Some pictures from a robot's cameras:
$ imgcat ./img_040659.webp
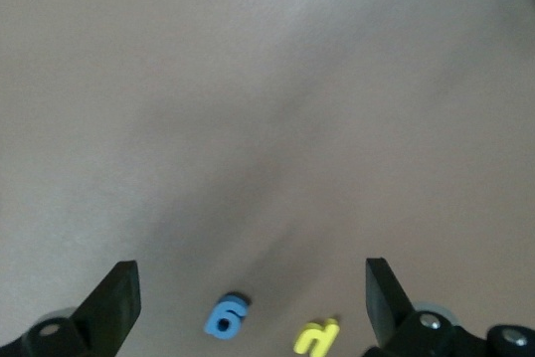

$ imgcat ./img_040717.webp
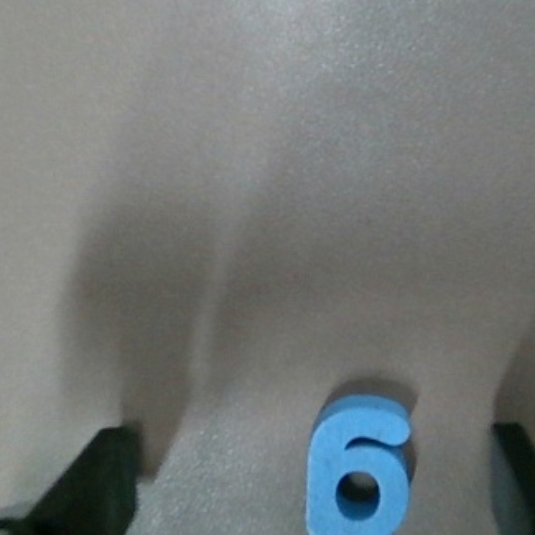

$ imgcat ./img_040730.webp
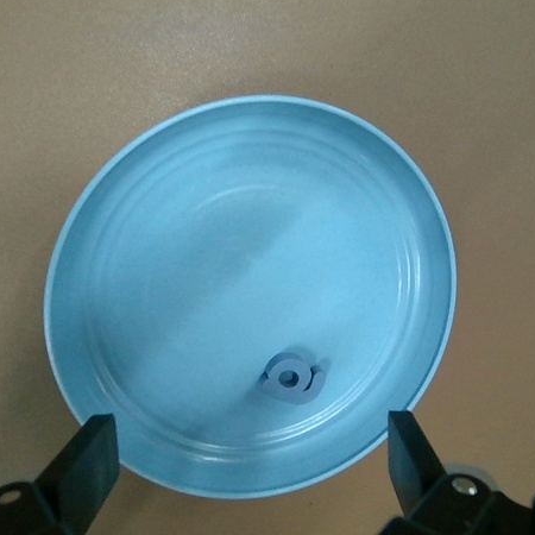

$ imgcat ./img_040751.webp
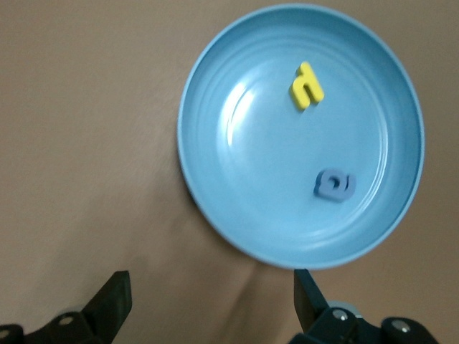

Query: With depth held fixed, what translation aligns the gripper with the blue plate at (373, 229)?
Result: You point straight at the blue plate at (373, 229) after moving 12.3 cm to the right and 0.9 cm up.
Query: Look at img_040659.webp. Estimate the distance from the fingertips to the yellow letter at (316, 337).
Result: The gap from the gripper tips to the yellow letter at (316, 337) is around 16.8 cm.
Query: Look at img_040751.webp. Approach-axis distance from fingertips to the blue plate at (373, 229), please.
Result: Along where the gripper points, the separation between its tips and the blue plate at (373, 229) is 5.4 cm.
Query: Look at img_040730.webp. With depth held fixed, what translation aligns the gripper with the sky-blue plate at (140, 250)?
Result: To line the gripper up with the sky-blue plate at (140, 250), it should move 5.6 cm to the left and 5.4 cm up.
